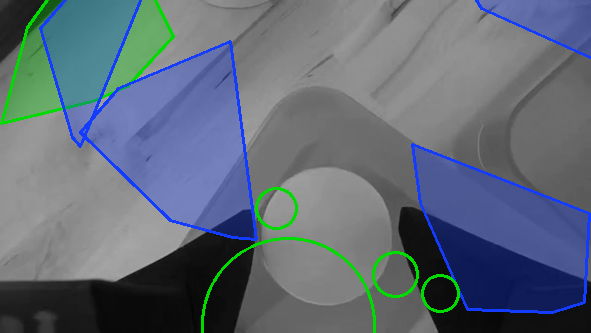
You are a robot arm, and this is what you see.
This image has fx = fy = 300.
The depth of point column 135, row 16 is seven inches.
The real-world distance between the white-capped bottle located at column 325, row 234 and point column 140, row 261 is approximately six inches.
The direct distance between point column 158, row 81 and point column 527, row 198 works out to nine inches.
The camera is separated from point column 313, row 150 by seven inches.
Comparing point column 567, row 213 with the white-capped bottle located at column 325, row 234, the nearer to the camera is the white-capped bottle located at column 325, row 234.
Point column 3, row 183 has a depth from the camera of eight inches.
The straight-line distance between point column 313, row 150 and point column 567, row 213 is six inches.
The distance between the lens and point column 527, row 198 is six inches.
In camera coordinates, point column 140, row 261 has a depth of seven inches.
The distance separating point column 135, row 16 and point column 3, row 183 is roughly five inches.
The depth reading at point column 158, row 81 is seven inches.
